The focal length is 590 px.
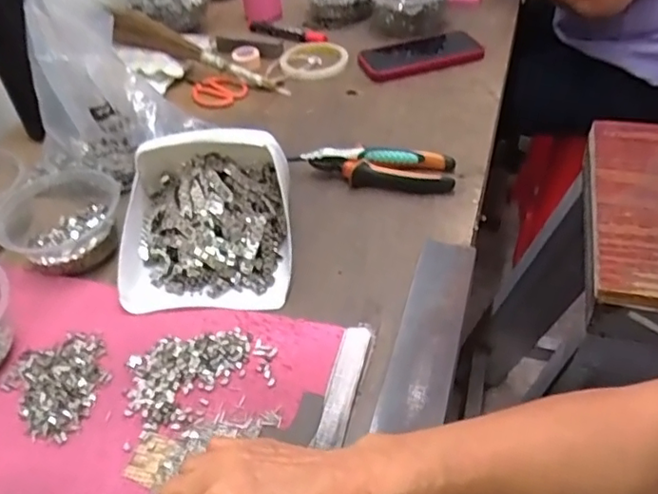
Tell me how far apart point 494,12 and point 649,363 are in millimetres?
619

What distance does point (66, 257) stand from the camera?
53.8cm

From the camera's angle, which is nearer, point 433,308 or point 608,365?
point 433,308

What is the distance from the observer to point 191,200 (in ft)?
1.77

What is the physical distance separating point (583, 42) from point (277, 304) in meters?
0.90

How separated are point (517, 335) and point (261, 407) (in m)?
0.72

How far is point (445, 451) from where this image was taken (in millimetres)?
334

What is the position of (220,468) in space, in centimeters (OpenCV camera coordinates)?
(-6.0, 12.3, 32.5)

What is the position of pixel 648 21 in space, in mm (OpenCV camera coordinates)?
(543, -384, 1002)

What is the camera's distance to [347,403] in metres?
0.43

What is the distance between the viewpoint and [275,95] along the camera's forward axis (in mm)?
782

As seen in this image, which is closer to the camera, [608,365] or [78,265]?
[78,265]

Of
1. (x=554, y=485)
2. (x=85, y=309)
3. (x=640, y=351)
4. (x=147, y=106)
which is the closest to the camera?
(x=554, y=485)

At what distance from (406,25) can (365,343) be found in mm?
584

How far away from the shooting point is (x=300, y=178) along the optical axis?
64.1cm

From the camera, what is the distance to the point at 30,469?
16.06 inches

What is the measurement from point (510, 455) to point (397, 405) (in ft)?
0.37

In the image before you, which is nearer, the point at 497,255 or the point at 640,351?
the point at 640,351

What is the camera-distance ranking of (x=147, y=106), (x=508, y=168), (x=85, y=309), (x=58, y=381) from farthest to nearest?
(x=508, y=168) > (x=147, y=106) > (x=85, y=309) > (x=58, y=381)

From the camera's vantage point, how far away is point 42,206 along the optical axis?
65.3 centimetres

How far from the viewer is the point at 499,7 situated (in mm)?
982

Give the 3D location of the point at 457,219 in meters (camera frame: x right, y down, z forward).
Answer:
(0.126, -0.026, 0.576)

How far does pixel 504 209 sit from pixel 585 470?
1390 millimetres
